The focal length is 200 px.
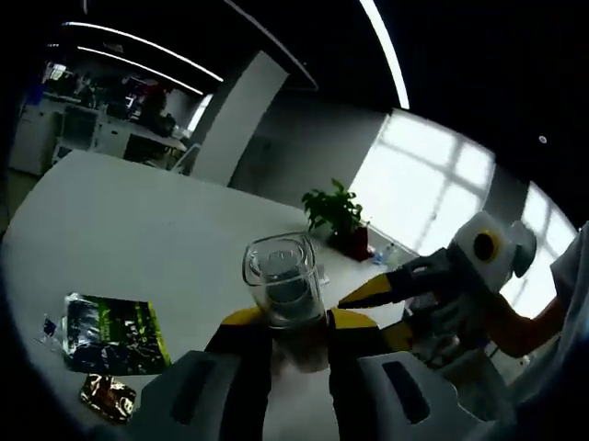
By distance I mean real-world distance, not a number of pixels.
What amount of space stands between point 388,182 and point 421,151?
2.100ft

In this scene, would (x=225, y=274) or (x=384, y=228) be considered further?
(x=384, y=228)

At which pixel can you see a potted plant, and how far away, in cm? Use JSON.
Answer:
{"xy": [337, 211], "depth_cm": 104.7}

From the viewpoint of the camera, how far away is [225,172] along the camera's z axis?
286.1cm

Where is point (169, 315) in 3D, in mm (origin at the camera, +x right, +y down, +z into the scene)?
(-195, 143, 221)

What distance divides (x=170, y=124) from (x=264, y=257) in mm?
3647

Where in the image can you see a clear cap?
(282, 269)

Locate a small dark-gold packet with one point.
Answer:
(106,395)

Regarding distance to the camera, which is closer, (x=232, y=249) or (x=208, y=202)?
(x=232, y=249)

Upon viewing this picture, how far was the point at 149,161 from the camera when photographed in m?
2.36

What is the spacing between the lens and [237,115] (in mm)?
2485

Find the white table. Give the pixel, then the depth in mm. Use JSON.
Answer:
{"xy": [139, 229], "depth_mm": 346}

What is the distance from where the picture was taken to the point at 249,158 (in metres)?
3.57

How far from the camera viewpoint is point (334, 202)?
3.472 feet

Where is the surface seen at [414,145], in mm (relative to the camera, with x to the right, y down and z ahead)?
(1530, -993, 2110)

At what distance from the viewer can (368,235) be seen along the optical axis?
2.37 meters

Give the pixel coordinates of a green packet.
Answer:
[115, 331]

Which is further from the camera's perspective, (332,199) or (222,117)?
(222,117)

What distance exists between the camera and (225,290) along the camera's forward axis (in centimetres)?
35.4

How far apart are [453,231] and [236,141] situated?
10.630 feet

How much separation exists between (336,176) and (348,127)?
819mm

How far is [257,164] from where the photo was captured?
11.342 feet
